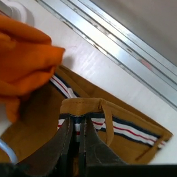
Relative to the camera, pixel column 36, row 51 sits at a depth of 12.1 inches.
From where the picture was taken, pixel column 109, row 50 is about 15.2 inches away.
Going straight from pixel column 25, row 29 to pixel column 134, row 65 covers 7.2 inches.
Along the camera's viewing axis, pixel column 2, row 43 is 9.8 inches out.
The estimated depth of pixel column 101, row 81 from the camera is 14.6 inches.
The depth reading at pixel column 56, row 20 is 15.4 inches.
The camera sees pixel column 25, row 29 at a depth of 11.0 inches.
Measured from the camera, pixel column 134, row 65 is 14.9 inches away.
